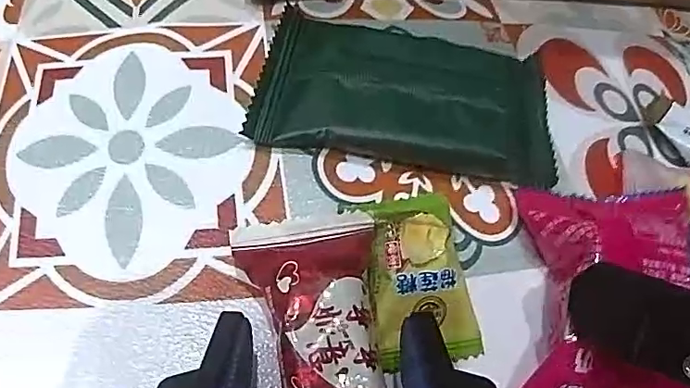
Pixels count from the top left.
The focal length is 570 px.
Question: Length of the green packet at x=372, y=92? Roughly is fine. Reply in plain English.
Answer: close to 4 inches

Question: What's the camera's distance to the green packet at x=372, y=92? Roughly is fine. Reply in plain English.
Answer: That's 7 inches.

